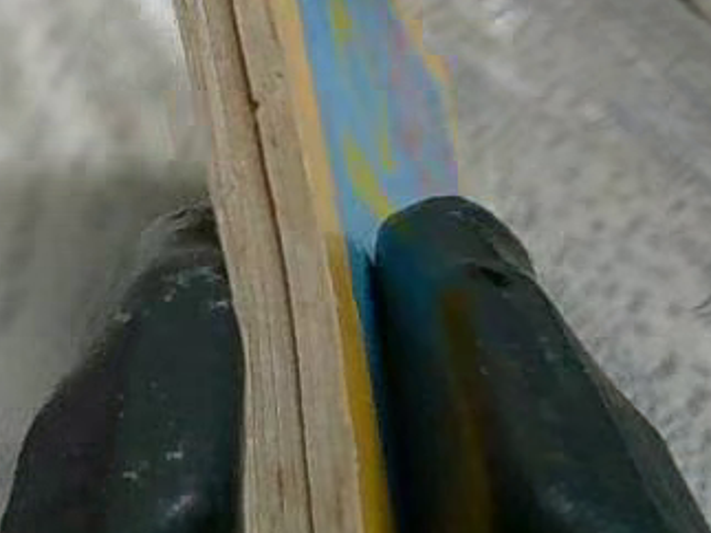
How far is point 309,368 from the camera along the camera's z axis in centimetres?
6.7

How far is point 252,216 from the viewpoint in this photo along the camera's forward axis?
0.069 metres

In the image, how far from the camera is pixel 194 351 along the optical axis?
0.066m

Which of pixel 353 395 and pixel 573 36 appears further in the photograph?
pixel 573 36

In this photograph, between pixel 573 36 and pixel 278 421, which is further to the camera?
pixel 573 36

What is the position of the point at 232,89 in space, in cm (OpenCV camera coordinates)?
(-1.0, -1.4, 7.2)

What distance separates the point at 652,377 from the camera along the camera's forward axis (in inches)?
11.94

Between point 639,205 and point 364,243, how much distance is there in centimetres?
35.0

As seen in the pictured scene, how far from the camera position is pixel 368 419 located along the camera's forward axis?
0.071 meters

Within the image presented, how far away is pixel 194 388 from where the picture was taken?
0.211ft

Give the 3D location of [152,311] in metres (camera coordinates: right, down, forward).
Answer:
(-0.016, 0.004, 0.070)

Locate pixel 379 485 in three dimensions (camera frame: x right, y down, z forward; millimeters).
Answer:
(2, 16, 70)

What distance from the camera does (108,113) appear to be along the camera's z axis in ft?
0.830

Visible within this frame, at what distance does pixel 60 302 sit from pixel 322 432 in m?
0.136

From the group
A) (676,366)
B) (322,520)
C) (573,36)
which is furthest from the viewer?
(573,36)

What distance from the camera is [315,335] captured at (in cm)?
6.8

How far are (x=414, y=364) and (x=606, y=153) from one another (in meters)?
0.395

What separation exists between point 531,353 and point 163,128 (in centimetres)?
21.1

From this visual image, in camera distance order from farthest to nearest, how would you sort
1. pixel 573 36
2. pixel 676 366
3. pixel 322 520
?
pixel 573 36, pixel 676 366, pixel 322 520

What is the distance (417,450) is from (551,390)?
11 millimetres

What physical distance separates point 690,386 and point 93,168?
0.204 metres

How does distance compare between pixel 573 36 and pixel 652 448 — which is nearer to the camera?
pixel 652 448

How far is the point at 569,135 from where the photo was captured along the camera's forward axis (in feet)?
1.432
